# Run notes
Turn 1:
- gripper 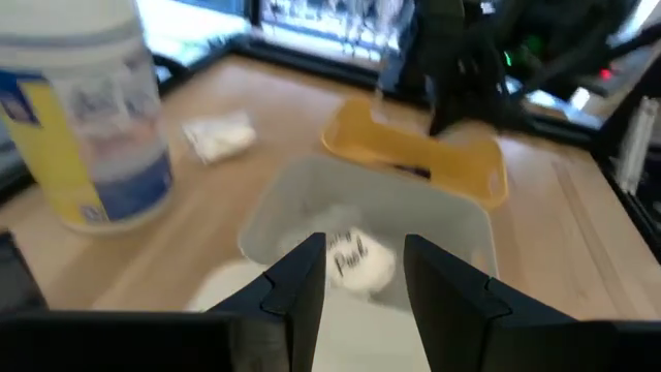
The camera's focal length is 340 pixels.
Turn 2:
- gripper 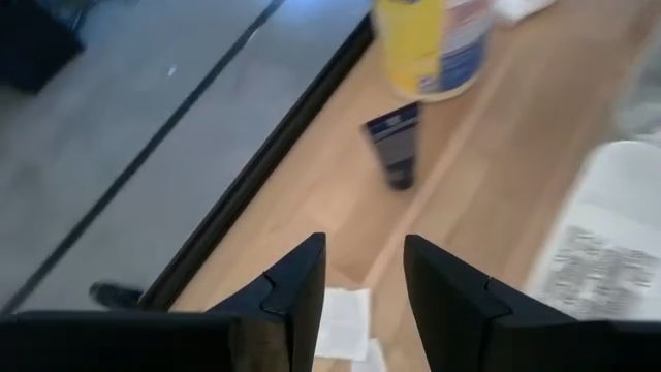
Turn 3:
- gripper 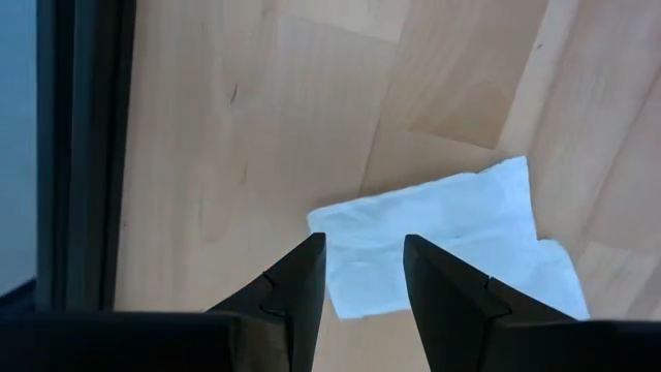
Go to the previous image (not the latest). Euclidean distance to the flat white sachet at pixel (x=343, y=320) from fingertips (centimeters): 19.4
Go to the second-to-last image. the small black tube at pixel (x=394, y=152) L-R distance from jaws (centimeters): 3.8 right
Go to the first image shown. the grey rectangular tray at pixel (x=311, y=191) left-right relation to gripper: left
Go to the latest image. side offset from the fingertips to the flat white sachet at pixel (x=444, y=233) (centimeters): 3.5 right
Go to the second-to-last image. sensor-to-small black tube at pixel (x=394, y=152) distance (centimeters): 27.1
